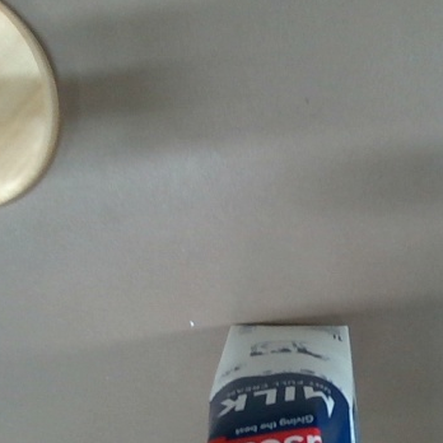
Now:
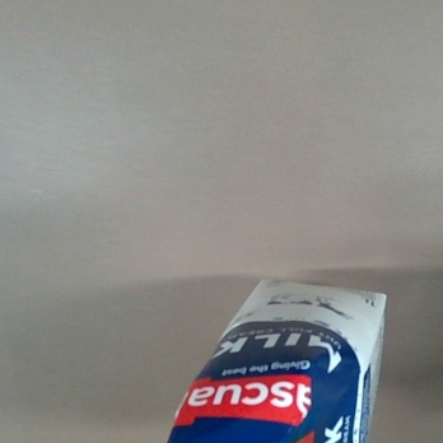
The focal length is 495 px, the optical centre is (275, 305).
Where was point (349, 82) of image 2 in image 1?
out of view
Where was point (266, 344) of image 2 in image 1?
moved
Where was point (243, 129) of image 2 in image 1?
out of view
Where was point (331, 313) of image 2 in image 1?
moved
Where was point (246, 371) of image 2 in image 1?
moved
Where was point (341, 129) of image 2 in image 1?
out of view
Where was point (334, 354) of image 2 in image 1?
moved
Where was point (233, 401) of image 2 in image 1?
moved
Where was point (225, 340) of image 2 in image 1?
moved
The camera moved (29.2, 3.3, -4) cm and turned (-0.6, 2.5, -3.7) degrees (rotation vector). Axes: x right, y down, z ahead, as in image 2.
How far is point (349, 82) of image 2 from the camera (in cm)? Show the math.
Same point in image 1: out of view, so can't triangulate
Depth by eye ≈ 30.9 cm
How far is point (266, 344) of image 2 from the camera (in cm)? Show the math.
Same point in image 1: it moved, so can't triangulate
Depth by eye ≈ 17.4 cm
